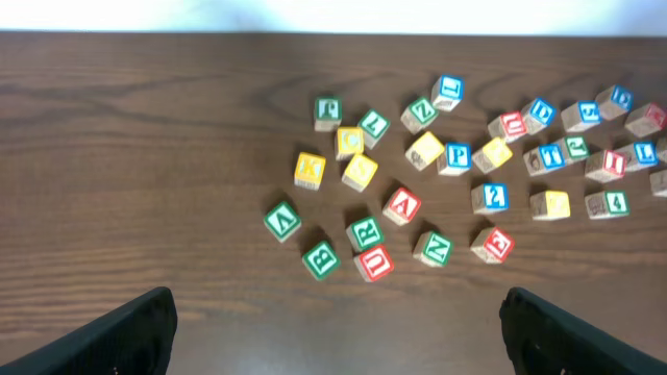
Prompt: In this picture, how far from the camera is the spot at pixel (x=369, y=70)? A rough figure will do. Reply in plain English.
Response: The spot at pixel (x=369, y=70) appears at a camera distance of 46 cm.

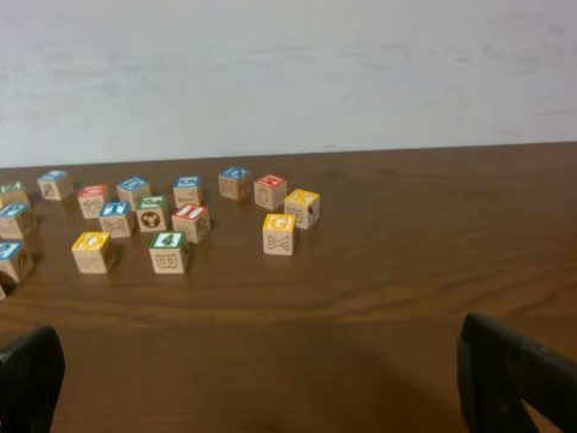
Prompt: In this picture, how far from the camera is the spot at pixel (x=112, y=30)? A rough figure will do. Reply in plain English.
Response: The spot at pixel (x=112, y=30) appears at a camera distance of 51 cm.

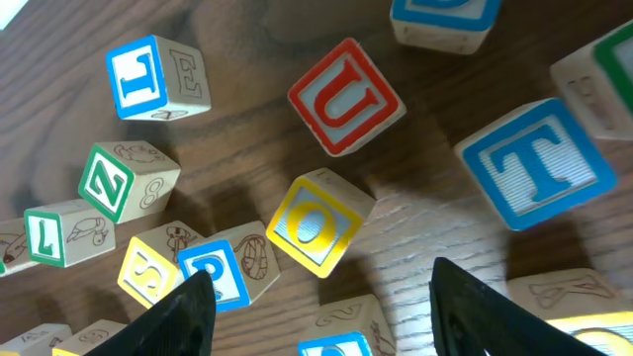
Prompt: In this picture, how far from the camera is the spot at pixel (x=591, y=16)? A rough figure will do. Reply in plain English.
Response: The spot at pixel (x=591, y=16) appears at a camera distance of 11 cm.

